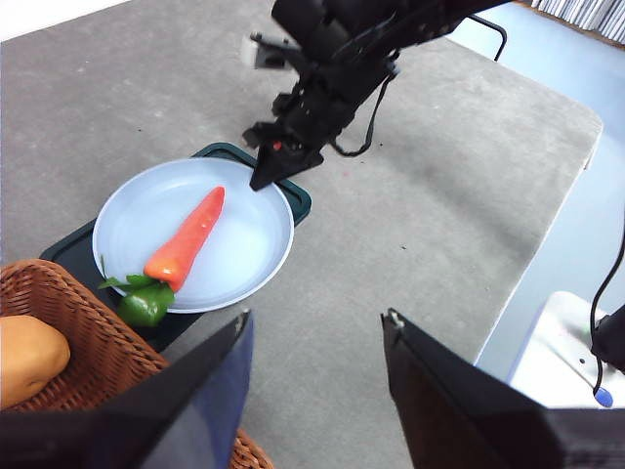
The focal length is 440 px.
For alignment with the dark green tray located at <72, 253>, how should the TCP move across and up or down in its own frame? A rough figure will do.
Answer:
To line the gripper up with the dark green tray located at <72, 253> in its own frame, it should move 25cm to the left and 10cm down.
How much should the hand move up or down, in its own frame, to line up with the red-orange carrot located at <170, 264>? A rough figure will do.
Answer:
The up/down move of the end effector in its own frame that lines it up with the red-orange carrot located at <170, 264> is 10cm down.
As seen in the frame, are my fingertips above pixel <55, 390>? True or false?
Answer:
True.
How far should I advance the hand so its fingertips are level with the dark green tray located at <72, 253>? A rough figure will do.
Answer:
Still 30cm.
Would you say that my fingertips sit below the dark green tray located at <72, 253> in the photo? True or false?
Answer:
True.
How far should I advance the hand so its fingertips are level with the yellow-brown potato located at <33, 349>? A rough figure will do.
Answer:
Still 17cm.
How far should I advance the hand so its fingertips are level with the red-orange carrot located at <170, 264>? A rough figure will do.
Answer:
Still 26cm.
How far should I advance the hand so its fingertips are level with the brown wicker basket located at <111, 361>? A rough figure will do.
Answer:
Still 18cm.
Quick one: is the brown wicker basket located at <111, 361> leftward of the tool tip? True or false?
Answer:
true
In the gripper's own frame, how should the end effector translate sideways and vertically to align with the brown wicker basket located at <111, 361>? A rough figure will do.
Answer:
It's 17cm to the left and 15cm down in the gripper's frame.
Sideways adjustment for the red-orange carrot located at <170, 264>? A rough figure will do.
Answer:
Best guess: 14cm to the left.
